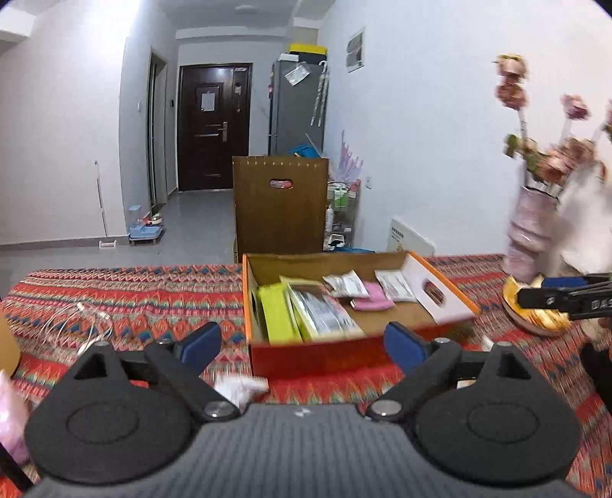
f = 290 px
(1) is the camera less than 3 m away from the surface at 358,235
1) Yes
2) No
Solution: 1
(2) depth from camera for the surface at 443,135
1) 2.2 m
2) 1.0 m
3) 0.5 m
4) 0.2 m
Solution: 2
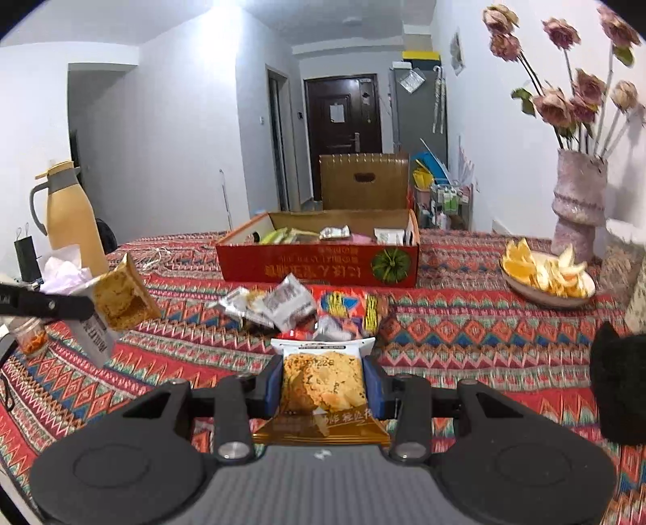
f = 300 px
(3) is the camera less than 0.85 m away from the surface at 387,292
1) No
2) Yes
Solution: 2
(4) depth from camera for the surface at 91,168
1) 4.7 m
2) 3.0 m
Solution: 2
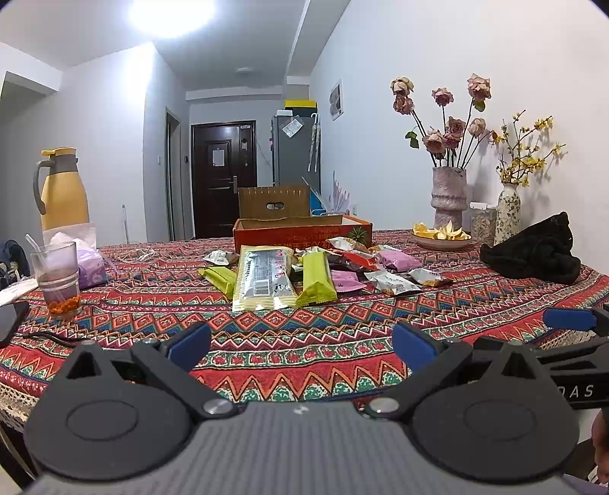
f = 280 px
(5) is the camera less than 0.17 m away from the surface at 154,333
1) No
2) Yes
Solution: 1
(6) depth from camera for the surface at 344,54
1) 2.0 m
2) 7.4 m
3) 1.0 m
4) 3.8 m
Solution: 1
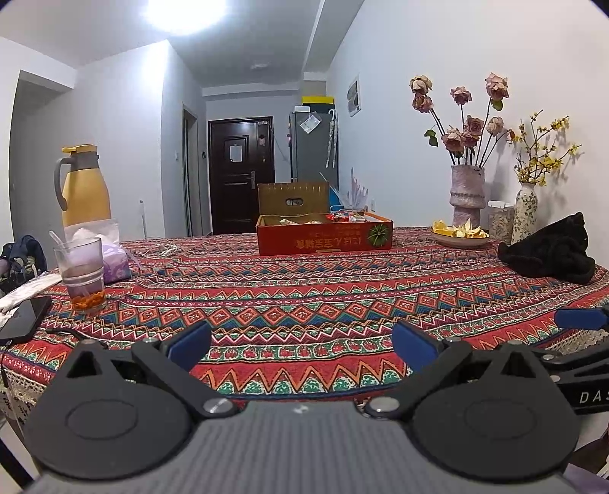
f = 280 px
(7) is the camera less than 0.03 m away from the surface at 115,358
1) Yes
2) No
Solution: 2
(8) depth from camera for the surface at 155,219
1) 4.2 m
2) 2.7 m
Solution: 2
